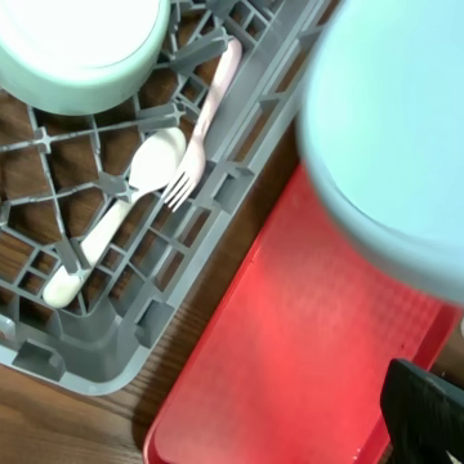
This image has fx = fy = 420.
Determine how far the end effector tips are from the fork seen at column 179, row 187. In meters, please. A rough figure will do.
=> 0.20m
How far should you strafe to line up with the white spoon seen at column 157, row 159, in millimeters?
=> 18mm to the left
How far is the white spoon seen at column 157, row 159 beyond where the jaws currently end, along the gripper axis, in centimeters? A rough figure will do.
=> 22cm
